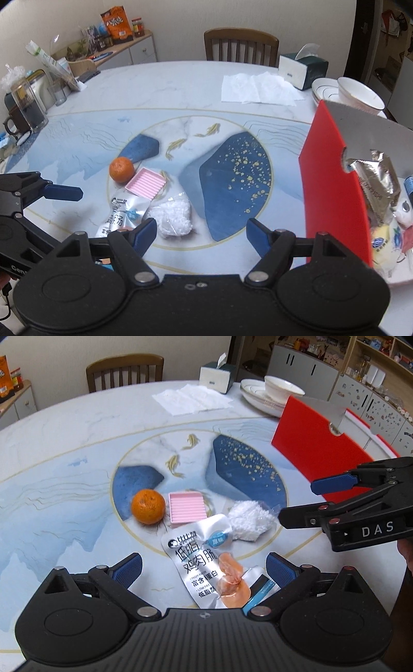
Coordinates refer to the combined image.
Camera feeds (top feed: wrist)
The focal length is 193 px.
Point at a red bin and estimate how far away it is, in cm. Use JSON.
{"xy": [333, 186], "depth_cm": 15.4}
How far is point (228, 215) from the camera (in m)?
0.229
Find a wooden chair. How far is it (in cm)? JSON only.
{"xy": [241, 35], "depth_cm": 89.5}
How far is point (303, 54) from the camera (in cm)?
37.0
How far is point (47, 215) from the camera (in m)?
0.242
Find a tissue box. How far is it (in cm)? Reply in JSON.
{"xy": [301, 68], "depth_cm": 36.9}
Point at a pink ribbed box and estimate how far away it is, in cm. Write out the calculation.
Pixel: (145, 184)
Endpoints: (138, 196), (154, 171)
Apparent size = sqrt((154 - 138)**2 + (196 - 171)**2) = 30 px
True size ~ 4.2 cm
Distance = focal length * true size / apparent size = 193 * 4.2 / 30 = 27.0 cm
